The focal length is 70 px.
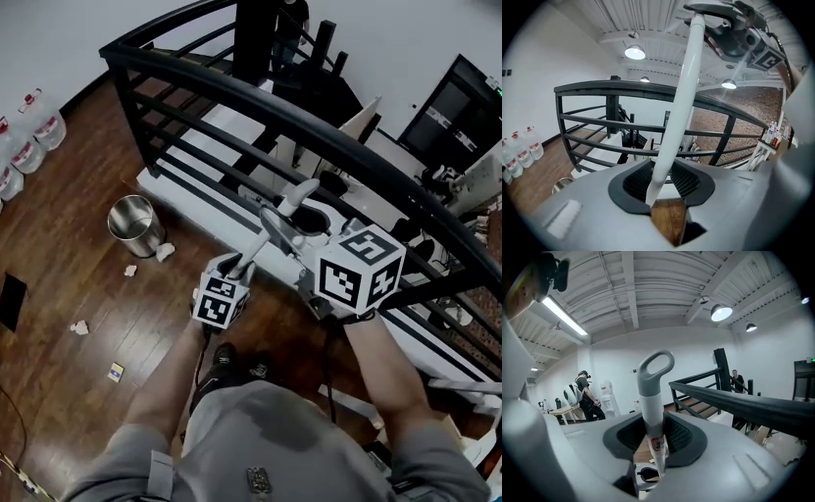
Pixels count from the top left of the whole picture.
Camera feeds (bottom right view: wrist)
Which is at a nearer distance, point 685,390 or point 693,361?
point 685,390

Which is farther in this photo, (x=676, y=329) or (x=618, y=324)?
(x=676, y=329)

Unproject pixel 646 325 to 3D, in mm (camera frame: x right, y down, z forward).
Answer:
(-341, -1574, 2129)

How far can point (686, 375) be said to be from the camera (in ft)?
7.661

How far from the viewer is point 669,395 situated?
2.263 m

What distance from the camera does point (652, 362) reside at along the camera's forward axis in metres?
2.206

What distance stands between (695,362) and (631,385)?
89.15 inches

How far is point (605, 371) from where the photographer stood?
79.14 inches

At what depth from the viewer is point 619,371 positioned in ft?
6.857

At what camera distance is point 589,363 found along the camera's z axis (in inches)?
69.09

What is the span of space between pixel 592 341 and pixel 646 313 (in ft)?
6.451

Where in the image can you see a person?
[585,395]

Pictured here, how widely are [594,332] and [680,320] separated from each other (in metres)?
3.049

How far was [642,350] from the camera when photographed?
2167 millimetres

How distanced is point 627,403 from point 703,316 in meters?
4.362

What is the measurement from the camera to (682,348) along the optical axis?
7.607 feet

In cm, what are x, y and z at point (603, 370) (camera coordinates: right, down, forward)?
(-164.6, -12.7, 200.4)

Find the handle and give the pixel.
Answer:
(651, 408)
